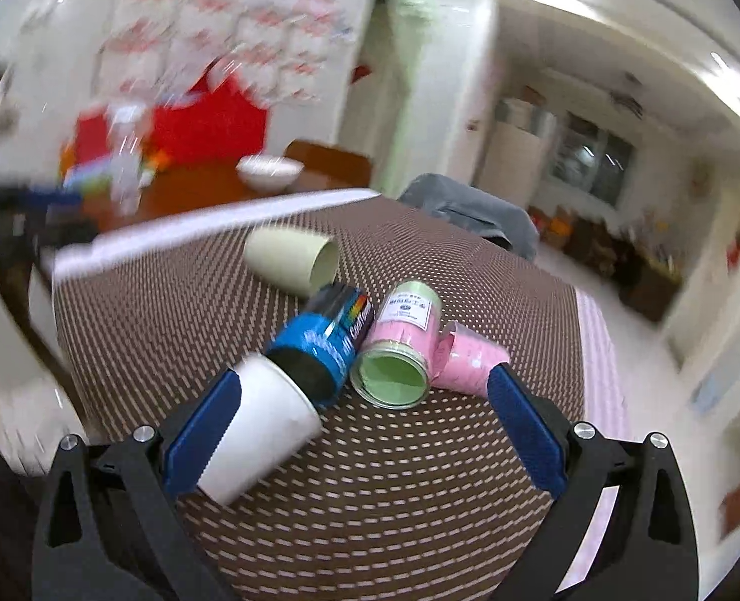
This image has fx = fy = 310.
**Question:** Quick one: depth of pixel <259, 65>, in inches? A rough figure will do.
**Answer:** 37 in

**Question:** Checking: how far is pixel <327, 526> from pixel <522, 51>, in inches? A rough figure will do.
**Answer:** 183 in

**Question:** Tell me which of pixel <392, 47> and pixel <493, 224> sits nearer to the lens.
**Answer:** pixel <493, 224>

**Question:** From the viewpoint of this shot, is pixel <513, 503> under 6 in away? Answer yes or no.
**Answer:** no

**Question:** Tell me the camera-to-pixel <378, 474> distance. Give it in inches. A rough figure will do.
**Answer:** 8 in

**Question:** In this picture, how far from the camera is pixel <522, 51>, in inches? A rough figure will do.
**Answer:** 105 in

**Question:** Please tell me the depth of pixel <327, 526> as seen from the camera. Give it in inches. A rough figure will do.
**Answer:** 6 in

